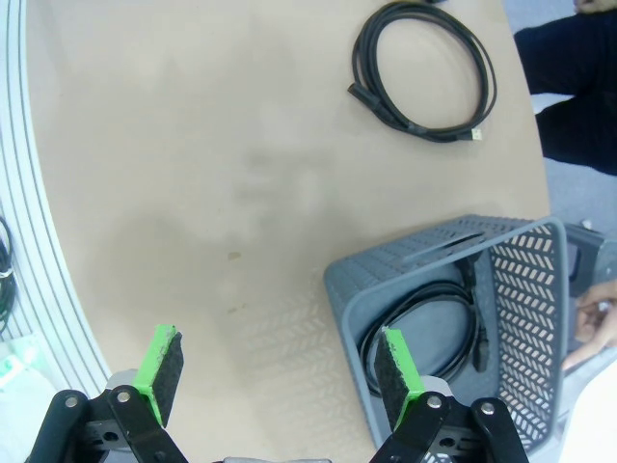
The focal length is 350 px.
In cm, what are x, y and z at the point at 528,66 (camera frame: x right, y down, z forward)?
(51.7, -40.5, 63.9)

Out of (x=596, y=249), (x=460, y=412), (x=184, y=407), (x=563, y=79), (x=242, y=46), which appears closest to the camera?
(x=460, y=412)

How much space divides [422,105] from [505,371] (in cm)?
36.5

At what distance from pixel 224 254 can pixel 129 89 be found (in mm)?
199

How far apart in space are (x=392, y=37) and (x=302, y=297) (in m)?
0.300

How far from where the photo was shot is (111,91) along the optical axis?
30.1cm

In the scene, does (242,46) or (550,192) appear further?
(550,192)

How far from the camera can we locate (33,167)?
0.980ft

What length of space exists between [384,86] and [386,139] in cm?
5.8

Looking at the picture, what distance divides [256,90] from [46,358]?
1.327ft

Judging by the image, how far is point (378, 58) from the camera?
335 mm

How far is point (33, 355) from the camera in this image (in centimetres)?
32.9

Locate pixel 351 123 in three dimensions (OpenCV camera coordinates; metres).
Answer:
(0.044, -0.116, 0.343)

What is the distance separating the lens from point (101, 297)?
33.4cm

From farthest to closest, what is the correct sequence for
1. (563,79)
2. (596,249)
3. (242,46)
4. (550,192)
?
(550,192)
(596,249)
(563,79)
(242,46)

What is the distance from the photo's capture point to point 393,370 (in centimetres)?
10.7

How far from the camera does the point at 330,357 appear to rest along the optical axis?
0.383m

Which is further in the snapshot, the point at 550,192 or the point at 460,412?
the point at 550,192

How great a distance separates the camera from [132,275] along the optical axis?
336 mm

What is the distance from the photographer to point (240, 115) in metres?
0.327

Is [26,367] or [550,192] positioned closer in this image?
[26,367]

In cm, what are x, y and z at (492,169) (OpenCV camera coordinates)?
(21.9, -8.2, 37.5)

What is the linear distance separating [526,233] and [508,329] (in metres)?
0.143
